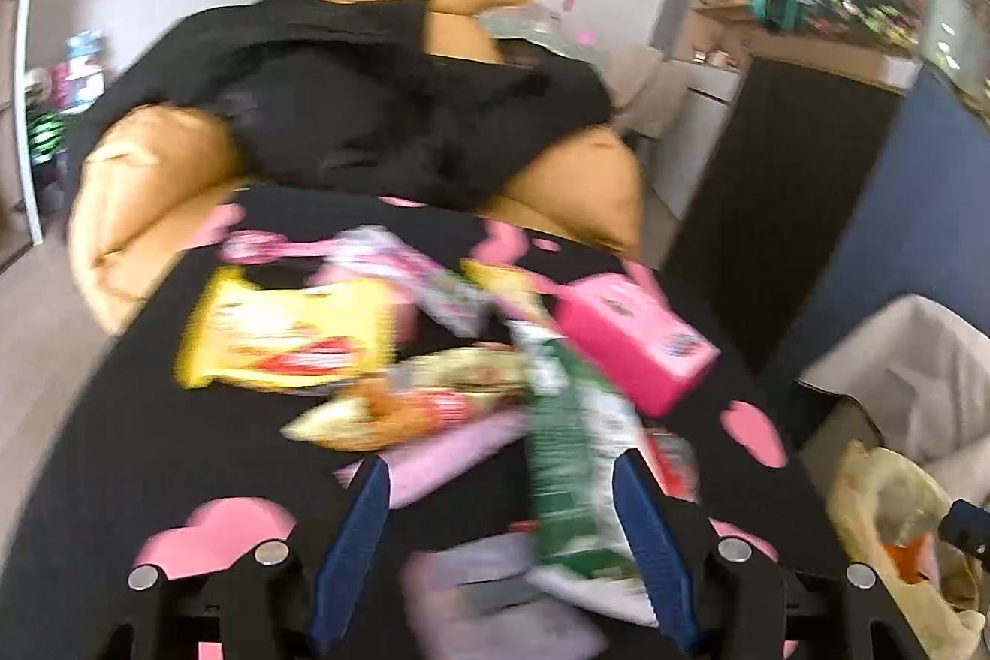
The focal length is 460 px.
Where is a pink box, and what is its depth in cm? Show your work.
Position in the image: (643, 348)
Edges: (566, 285), (689, 388)
Size in the image = √((689 − 566)² + (388 − 285)²) = 160 px
True size ≈ 11.7 cm
Distance from the camera = focal length × true size ÷ size in the image = 460 × 11.7 ÷ 160 = 33.6 cm
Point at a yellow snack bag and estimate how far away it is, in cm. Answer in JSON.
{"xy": [246, 334], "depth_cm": 23.9}
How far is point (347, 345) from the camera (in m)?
0.252
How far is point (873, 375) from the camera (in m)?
0.483
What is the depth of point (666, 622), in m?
0.069
